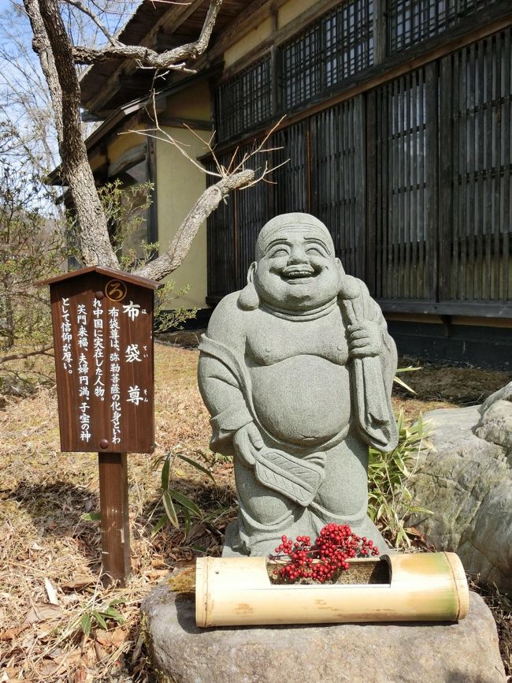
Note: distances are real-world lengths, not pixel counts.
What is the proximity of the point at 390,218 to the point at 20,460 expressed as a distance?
5146 mm

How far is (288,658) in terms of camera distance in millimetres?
2170

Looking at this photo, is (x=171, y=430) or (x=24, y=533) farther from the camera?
(x=171, y=430)

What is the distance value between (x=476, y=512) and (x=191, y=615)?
1725mm

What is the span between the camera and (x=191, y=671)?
2201 millimetres

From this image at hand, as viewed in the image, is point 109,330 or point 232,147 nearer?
point 109,330

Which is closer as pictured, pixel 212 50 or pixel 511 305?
pixel 511 305

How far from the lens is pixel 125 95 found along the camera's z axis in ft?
41.5

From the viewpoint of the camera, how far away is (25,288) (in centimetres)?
612

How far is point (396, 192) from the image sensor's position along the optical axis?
7152mm

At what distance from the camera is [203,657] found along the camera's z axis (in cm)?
221

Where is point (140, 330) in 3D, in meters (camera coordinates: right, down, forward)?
(-0.56, -0.06, 2.78)

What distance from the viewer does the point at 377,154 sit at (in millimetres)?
7367

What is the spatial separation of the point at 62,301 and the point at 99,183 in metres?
12.7

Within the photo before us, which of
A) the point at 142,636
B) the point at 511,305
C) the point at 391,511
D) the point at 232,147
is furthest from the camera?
the point at 232,147

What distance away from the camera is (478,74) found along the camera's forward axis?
602 cm

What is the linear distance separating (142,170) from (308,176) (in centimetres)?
593

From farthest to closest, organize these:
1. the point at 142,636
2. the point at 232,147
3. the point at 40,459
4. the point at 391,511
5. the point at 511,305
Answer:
1. the point at 232,147
2. the point at 511,305
3. the point at 40,459
4. the point at 391,511
5. the point at 142,636

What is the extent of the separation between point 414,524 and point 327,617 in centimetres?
152

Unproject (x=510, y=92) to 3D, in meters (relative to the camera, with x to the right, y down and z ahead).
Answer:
(2.56, -2.51, 5.75)

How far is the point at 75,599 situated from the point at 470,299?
512 centimetres

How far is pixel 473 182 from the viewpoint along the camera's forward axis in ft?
20.4

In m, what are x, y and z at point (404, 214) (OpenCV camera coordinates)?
(1.84, -1.58, 7.07)
